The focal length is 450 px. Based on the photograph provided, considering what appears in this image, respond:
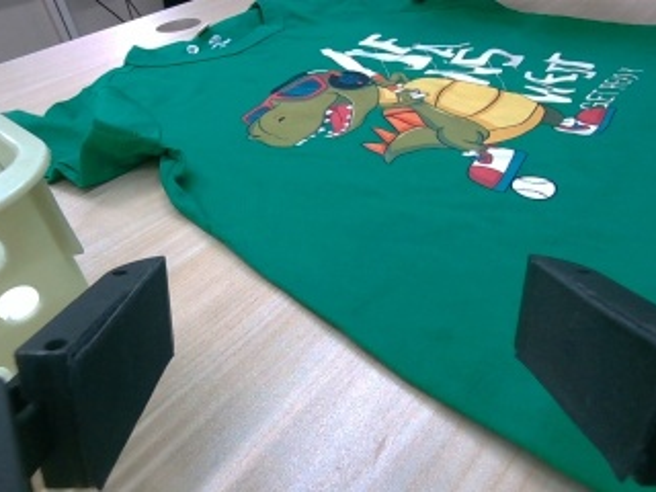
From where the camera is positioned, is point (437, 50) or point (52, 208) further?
point (437, 50)

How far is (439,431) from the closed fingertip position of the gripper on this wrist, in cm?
5.3

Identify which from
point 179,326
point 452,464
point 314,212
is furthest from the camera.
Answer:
point 314,212

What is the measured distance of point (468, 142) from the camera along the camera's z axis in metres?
0.239

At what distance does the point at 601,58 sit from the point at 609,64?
0.012 m

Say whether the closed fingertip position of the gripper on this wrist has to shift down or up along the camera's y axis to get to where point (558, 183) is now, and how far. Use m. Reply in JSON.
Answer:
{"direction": "up", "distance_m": 0.036}

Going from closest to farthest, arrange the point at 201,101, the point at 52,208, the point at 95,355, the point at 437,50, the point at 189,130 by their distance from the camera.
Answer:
1. the point at 95,355
2. the point at 52,208
3. the point at 189,130
4. the point at 201,101
5. the point at 437,50

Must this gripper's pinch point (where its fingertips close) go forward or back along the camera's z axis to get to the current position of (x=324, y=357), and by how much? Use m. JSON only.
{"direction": "forward", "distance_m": 0.033}

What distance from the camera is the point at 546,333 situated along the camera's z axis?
9.3 cm

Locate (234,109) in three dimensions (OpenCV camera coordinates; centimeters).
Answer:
(-6.1, -8.9, 28.9)

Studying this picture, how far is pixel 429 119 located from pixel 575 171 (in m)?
0.084

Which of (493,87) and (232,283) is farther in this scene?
(493,87)

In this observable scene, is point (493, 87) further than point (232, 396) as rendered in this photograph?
Yes

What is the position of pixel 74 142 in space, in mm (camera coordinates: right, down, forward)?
(-159, -65, 271)

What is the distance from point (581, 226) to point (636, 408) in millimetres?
129

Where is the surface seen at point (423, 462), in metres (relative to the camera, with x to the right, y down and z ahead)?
(0.025, 0.058, 0.120)

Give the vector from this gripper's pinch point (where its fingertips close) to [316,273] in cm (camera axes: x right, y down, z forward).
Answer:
(-0.9, 0.3, 6.0)

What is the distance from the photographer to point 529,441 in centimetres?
12.1

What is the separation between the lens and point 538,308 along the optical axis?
0.096 meters

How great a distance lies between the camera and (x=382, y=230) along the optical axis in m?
0.190

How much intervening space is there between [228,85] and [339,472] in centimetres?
28.2

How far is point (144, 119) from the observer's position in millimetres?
270

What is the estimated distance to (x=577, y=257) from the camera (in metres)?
0.171

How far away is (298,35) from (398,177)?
24.8cm

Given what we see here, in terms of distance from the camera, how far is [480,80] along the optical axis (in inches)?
11.63

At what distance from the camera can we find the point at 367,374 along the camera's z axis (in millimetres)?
141

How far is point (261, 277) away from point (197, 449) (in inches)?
2.72
